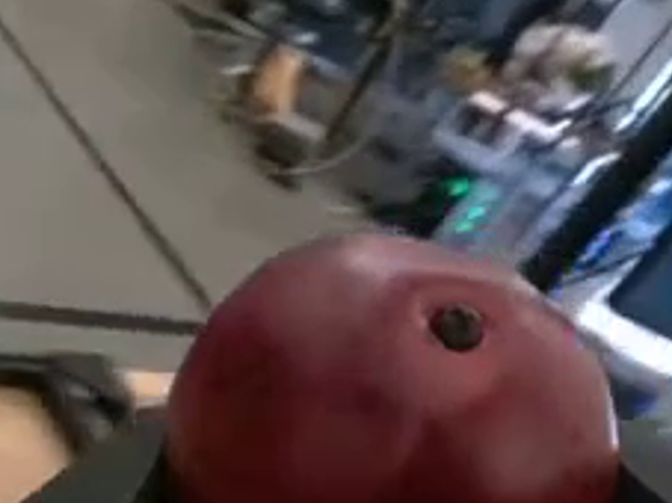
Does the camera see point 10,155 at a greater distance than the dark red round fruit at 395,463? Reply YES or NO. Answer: YES
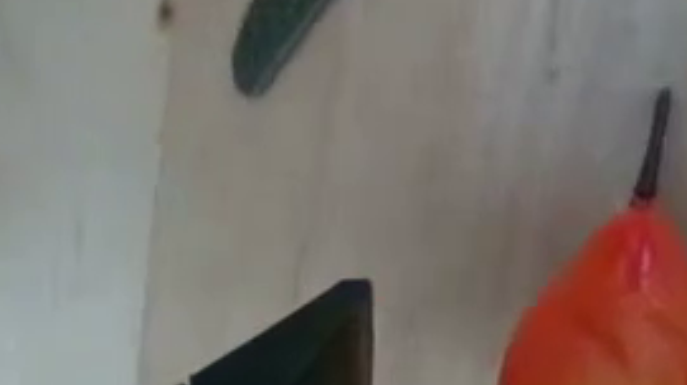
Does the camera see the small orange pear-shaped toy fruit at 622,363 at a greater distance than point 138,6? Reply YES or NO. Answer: NO
